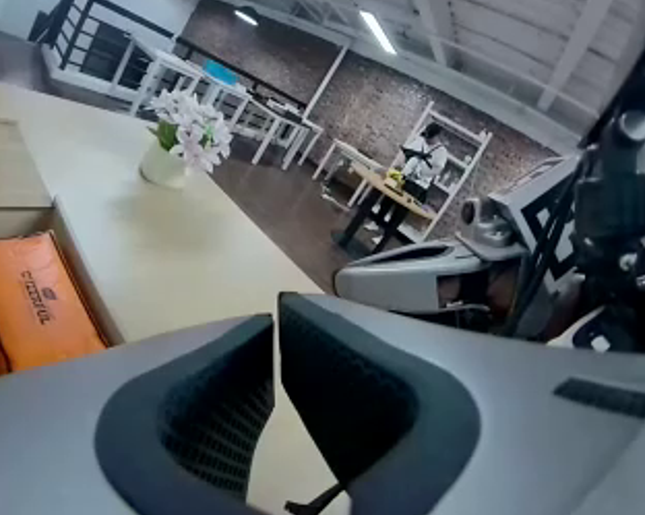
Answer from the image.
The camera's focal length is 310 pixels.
How far away from the viewer does pixel [385, 11] sit?
about 321.7 cm
Which is more close to camera, pixel [3, 303] or pixel [1, 65]?
pixel [3, 303]
Say the depth of pixel [170, 327].
about 37.6 cm
Checking: how far is the pack at pixel [23, 303] from my camera right now?
about 18.5 cm
